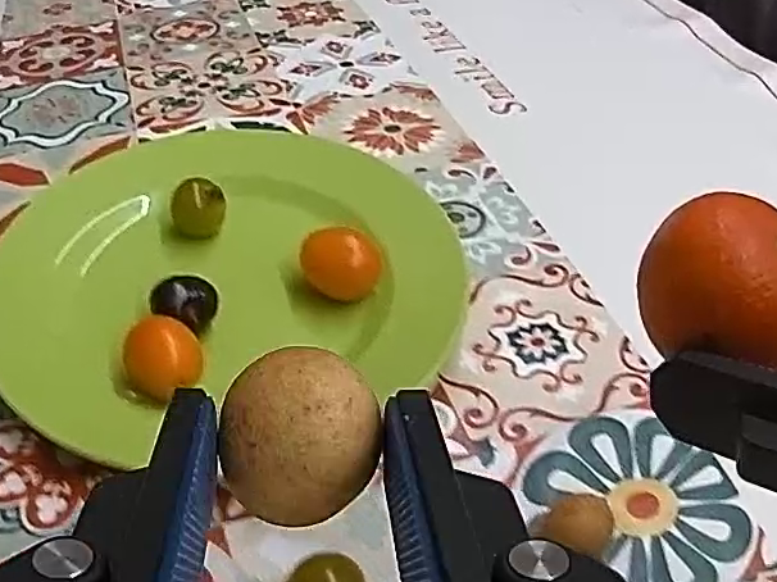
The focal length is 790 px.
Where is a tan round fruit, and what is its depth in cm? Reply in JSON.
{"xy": [299, 451], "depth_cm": 11.1}
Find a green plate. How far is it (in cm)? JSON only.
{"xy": [53, 330], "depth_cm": 32.8}
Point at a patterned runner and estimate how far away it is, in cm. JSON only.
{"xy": [181, 22], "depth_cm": 60.5}
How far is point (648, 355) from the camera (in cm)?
32.0
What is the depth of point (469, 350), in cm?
32.8
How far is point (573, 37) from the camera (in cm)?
57.4
